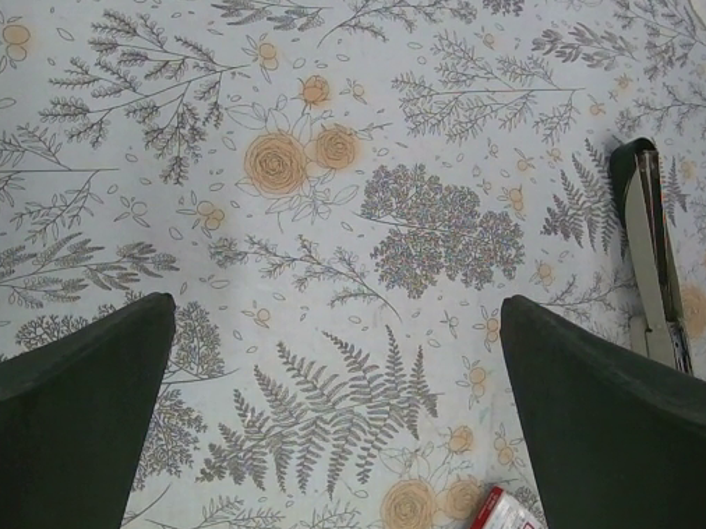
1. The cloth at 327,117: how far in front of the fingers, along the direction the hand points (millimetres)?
202 millimetres
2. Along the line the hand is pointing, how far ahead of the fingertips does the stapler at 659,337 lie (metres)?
0.120 metres
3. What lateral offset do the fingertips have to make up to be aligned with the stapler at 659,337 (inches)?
9.5 inches right
